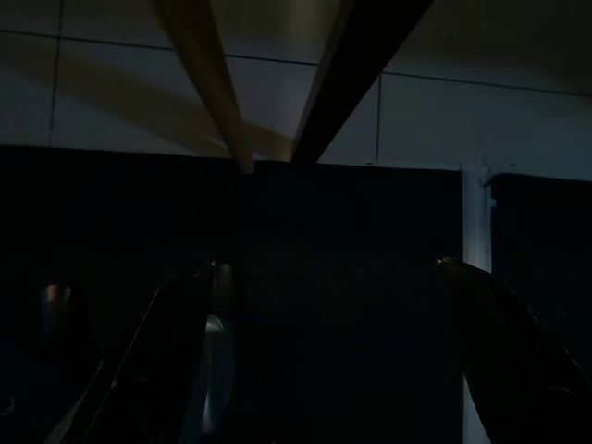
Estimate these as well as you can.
distance camera to pixel (99, 340): 61.0 cm
pixel (59, 80) z distance from camera: 64.7 cm
pixel (352, 295) → pixel (293, 219) length: 17.3 cm
pixel (394, 128) depth (from camera): 70.5 cm
